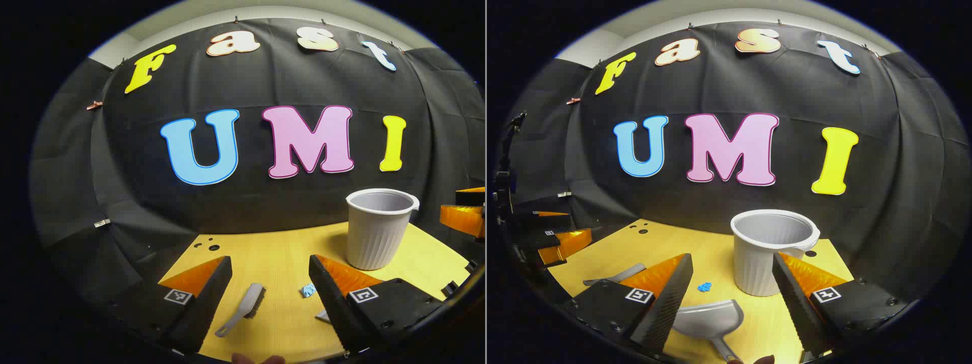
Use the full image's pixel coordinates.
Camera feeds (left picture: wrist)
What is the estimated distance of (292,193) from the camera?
64.2 cm

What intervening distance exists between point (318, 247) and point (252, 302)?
383mm

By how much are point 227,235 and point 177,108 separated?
71.5 centimetres

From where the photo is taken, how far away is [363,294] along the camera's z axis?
0.166ft

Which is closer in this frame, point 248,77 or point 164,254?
point 248,77

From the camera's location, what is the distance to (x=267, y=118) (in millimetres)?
552

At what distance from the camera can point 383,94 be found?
41.3cm

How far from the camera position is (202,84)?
52.9cm

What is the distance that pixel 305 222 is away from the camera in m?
0.689

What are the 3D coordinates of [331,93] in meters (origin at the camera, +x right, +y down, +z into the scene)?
(0.344, -0.416, 0.490)

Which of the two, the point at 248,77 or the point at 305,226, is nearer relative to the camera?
the point at 248,77

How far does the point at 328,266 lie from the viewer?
0.347 feet

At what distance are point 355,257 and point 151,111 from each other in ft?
3.330

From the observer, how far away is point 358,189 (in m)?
0.600

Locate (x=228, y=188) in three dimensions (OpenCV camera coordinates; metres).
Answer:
(-0.060, 0.031, 0.658)
